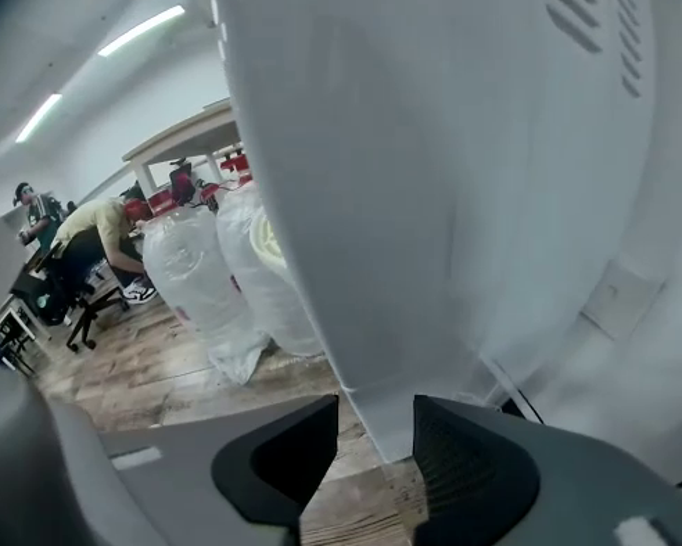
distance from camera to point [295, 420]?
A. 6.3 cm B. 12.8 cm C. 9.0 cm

A

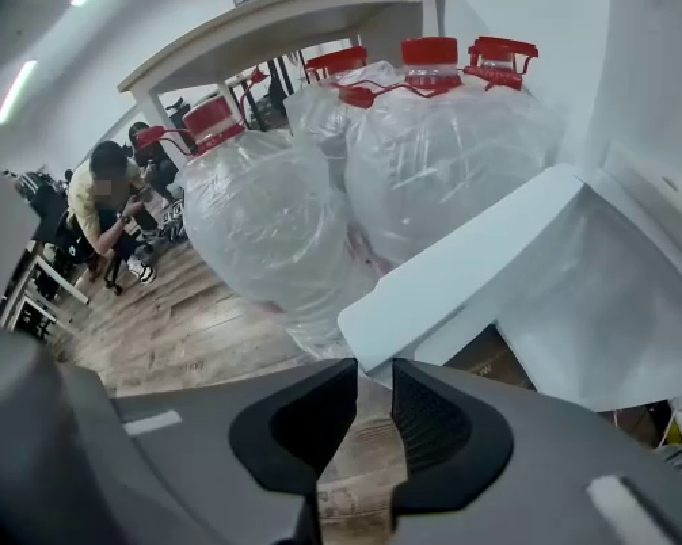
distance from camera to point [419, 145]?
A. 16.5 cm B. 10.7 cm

A

